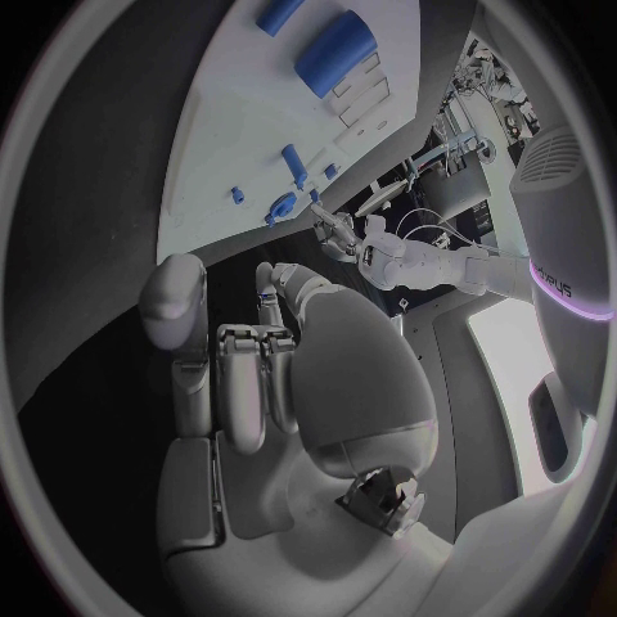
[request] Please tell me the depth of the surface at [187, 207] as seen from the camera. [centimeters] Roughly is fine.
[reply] About 14 cm.
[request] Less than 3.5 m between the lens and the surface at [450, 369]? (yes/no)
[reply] Yes.
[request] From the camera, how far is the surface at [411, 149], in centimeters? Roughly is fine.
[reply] About 46 cm.
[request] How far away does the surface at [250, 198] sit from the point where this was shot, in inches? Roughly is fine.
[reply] About 9 in.
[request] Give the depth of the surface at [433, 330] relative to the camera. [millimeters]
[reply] About 2179 mm.
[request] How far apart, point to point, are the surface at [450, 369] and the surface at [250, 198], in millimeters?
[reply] About 2438 mm.
